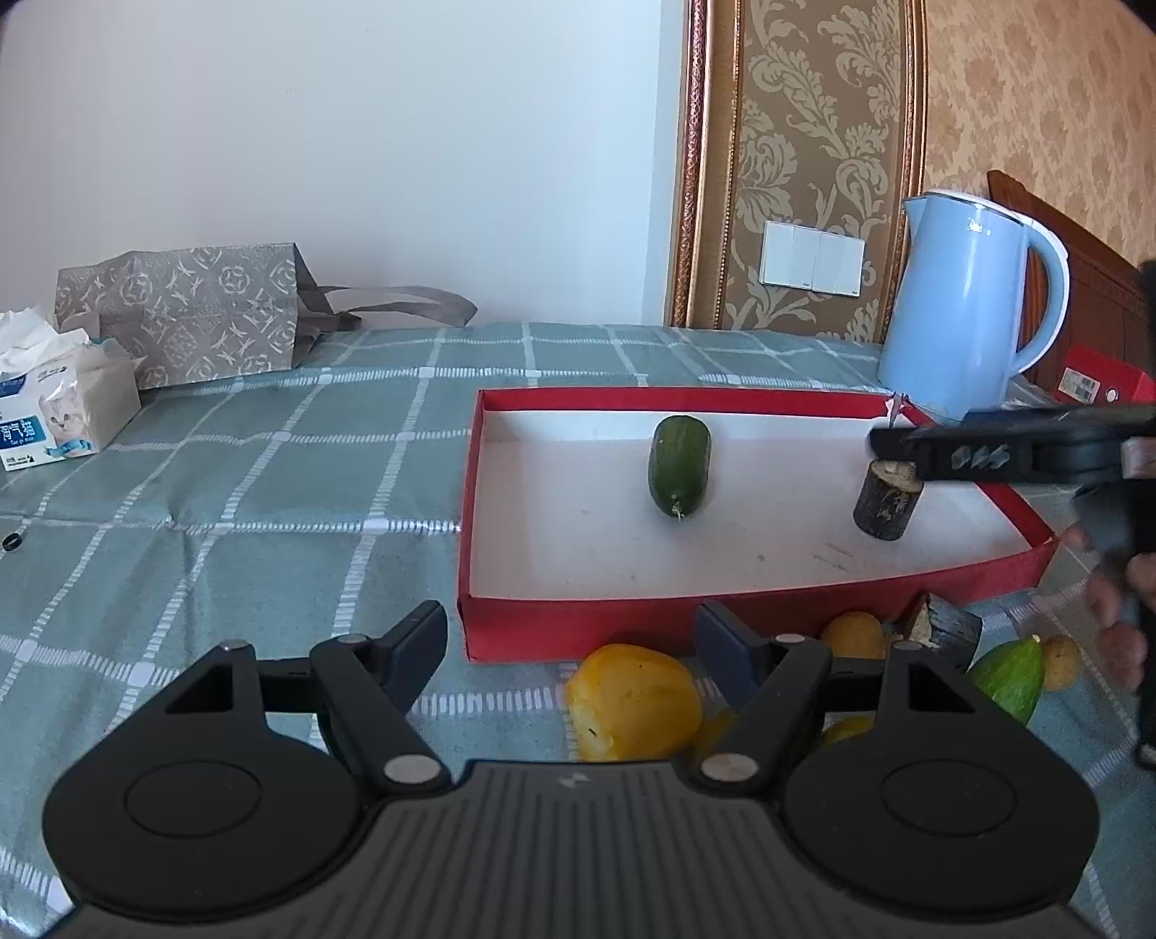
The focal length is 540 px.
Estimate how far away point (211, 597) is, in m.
0.203
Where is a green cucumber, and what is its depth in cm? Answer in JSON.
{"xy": [680, 464], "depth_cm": 26.7}
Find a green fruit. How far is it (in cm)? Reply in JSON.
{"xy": [1012, 676], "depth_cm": 11.3}
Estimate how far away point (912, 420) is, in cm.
35.1
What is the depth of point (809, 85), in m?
0.541
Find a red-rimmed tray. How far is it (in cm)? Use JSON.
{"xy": [752, 602], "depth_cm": 18.1}
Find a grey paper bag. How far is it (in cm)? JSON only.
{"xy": [181, 310], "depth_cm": 38.7}
